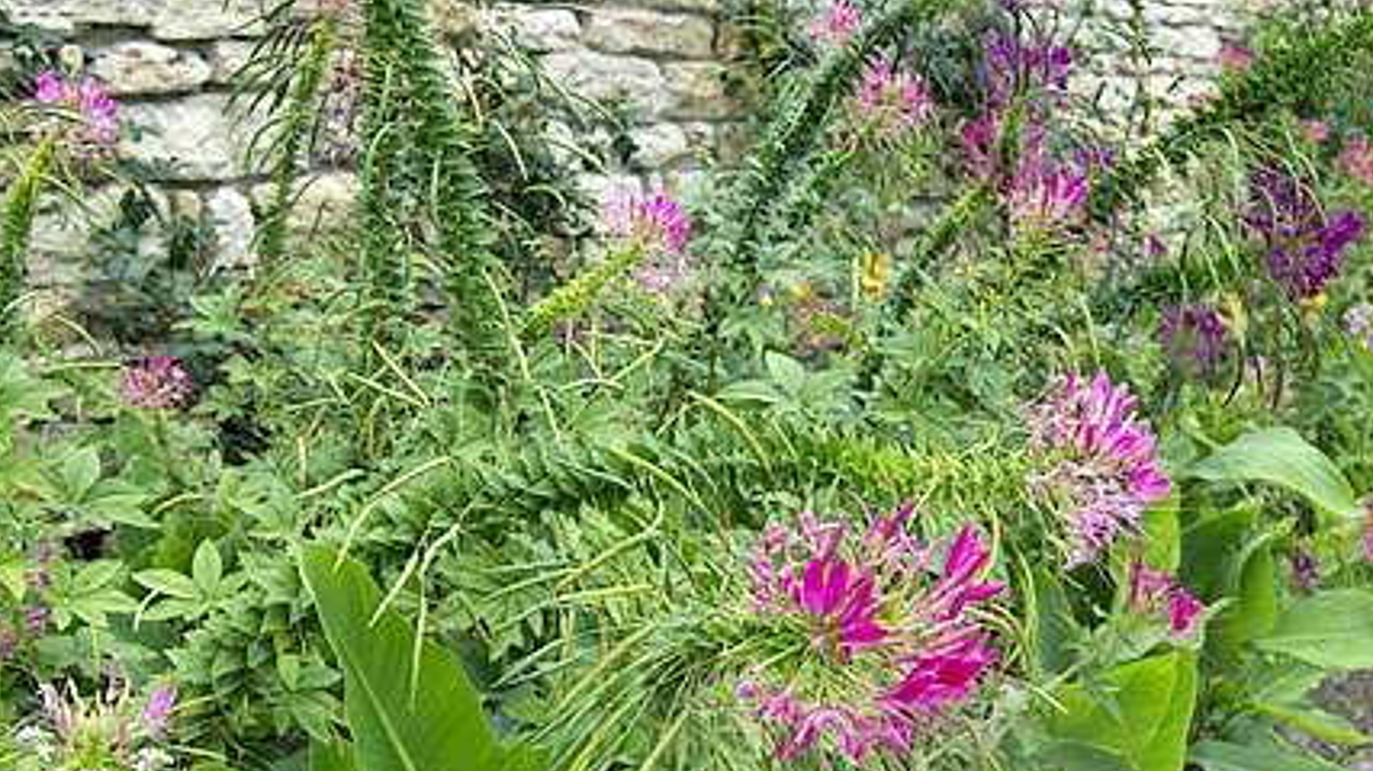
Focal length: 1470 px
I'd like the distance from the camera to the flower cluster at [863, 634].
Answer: About 85.3 centimetres.
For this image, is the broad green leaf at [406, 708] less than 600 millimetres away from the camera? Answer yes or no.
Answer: No.
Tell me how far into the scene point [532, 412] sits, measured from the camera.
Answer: About 119.1 centimetres.
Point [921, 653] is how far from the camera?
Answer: About 85.3 centimetres.
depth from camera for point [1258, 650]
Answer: About 160.1 centimetres.
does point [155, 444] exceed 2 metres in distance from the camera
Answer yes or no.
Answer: No.
